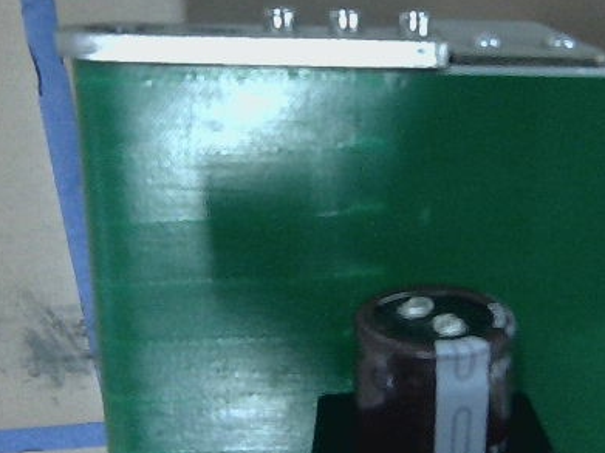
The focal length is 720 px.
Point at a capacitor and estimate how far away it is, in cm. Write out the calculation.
Location: (432, 373)
Edge pixels: (358, 418), (508, 419)
Size in pixels = √((508 - 358)² + (419 - 418)²) = 150 px
True size ≈ 2.8 cm
Depth = focal length × true size / size in pixels = 720 × 2.8 / 150 = 13.4 cm
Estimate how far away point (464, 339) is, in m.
0.128
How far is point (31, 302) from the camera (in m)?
0.240
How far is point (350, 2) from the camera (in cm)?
21.2
